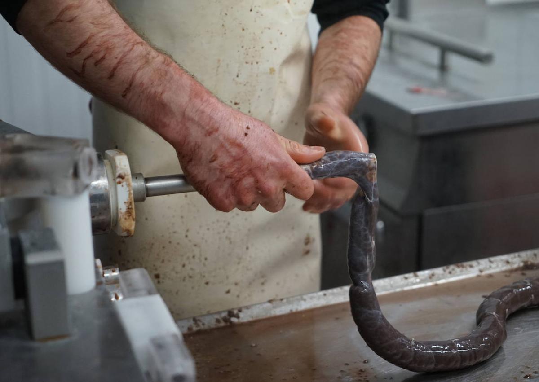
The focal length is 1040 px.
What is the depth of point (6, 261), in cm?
109.9
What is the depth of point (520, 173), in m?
2.418
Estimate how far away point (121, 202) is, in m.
1.358
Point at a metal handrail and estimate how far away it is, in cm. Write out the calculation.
Location: (438, 42)
Opposite edges: (385, 24), (493, 59)
Size in pixels = √((493 - 385)² + (59 - 24)²) = 114 px
Real size ≈ 27.9 cm
Distance from the camera = focal length · real size / size in pixels = 1040 · 27.9 / 114 = 254.5 cm
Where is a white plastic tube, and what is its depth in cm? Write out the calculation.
Location: (72, 237)
Opposite edges: (62, 196), (85, 291)
Size in pixels = √((85 - 62)² + (291 - 196)²) = 98 px
Real size ≈ 10.8 cm
Distance from the camera = focal length · real size / size in pixels = 1040 · 10.8 / 98 = 114.6 cm
